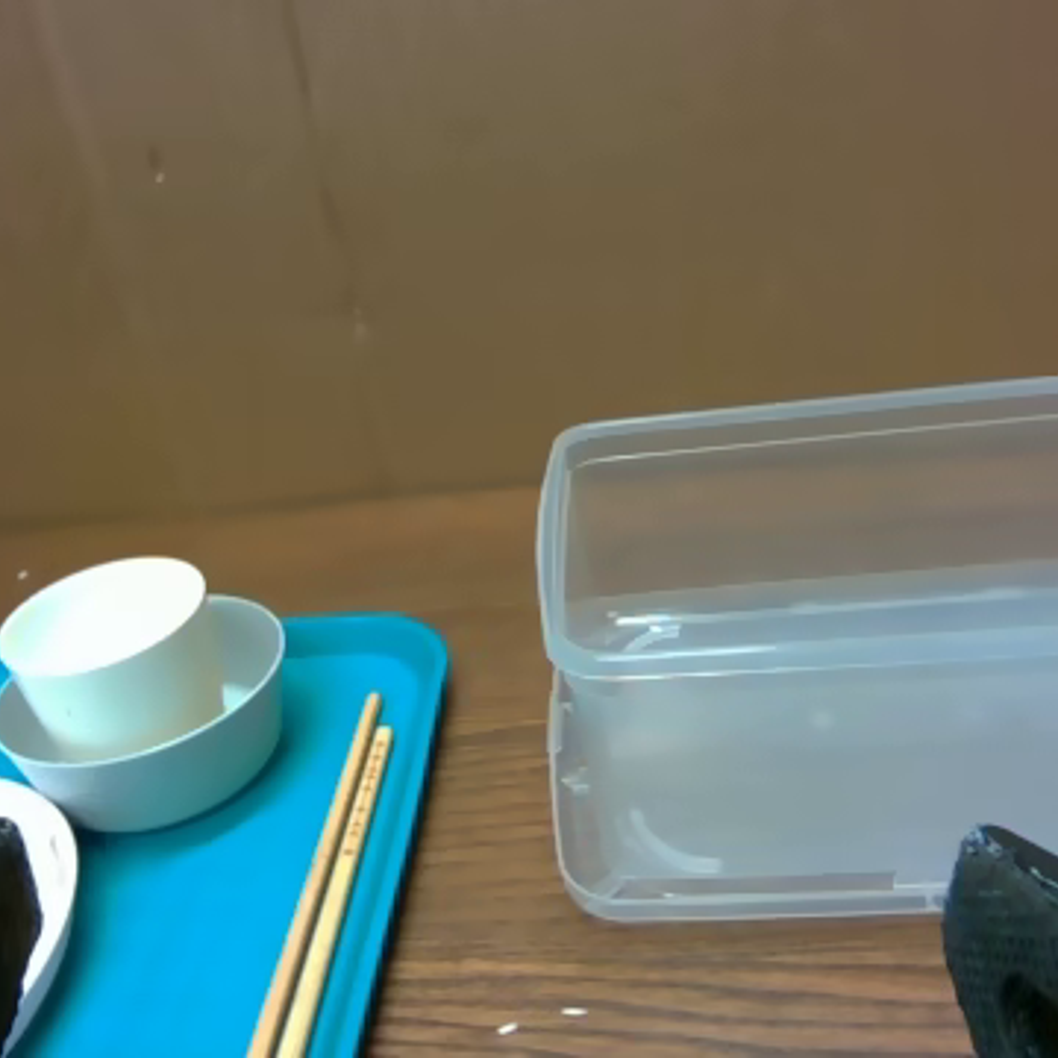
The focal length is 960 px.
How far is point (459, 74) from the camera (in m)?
0.539
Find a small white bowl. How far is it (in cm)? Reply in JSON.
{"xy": [136, 792], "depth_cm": 36.2}
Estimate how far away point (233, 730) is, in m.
0.375
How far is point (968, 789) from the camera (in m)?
0.292
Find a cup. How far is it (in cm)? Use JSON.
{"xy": [113, 636], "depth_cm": 36.8}
